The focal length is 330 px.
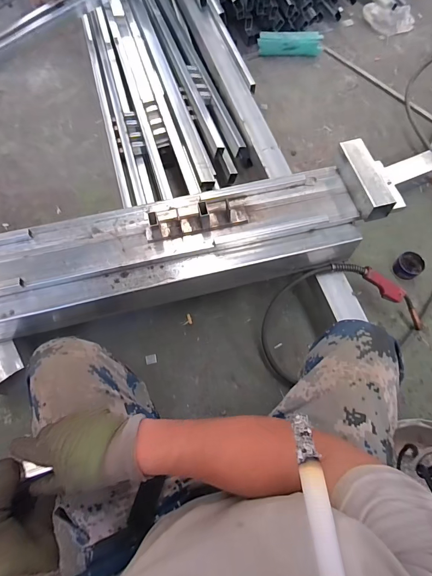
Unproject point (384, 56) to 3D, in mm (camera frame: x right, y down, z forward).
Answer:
(716, -985, 1402)

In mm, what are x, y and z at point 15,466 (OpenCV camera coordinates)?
(-234, 209, 385)

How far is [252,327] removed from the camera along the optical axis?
38.97 inches

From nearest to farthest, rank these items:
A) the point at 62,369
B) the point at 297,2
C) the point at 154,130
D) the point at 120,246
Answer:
1. the point at 62,369
2. the point at 120,246
3. the point at 154,130
4. the point at 297,2

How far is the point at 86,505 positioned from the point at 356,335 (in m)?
0.496

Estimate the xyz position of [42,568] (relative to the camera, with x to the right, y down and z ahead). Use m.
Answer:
(-0.178, 0.288, 0.340)

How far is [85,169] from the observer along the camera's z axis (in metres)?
1.236

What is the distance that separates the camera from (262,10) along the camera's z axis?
136.8cm

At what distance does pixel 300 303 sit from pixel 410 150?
2.398 ft

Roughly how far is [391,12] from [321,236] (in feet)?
4.508

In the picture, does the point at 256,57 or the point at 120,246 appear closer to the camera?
the point at 120,246

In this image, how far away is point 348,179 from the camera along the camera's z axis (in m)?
0.815

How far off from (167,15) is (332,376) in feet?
5.422

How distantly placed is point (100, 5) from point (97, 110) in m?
0.565

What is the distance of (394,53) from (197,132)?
3.230 ft

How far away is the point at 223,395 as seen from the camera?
92.4 centimetres

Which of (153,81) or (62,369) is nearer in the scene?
(62,369)

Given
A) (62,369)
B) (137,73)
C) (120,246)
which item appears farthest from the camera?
(137,73)

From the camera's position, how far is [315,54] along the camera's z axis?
1.399 m

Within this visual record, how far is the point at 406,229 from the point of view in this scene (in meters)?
1.128

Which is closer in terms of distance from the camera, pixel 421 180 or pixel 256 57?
pixel 421 180

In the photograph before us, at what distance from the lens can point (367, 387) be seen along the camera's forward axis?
534 mm

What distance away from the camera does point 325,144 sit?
4.129 feet
